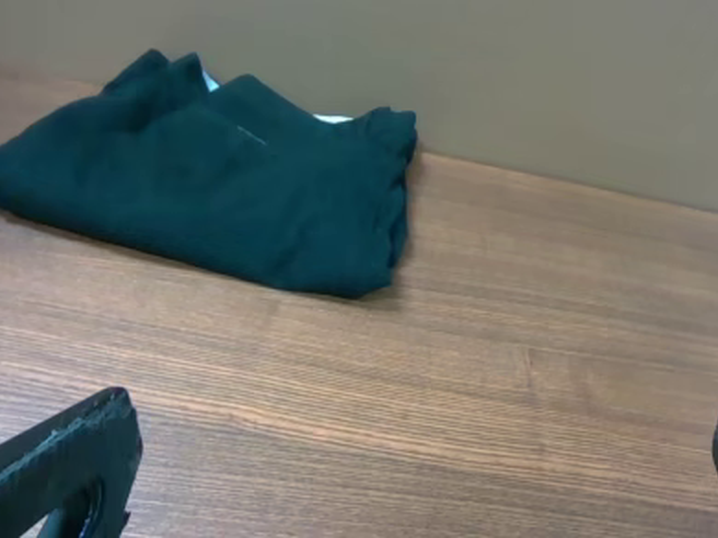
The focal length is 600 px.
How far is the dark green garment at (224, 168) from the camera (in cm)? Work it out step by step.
Physical size ≈ 27.4 cm
Edges: (40, 120), (405, 216)
Size in the image = sqrt((405 - 40)^2 + (216 - 120)^2) = 377 px
Distance from the camera = focal length * physical size / size in the image = 600 * 27.4 / 377 = 43.6 cm
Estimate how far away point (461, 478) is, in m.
0.297
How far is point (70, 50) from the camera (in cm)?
59.0
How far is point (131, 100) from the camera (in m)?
0.489
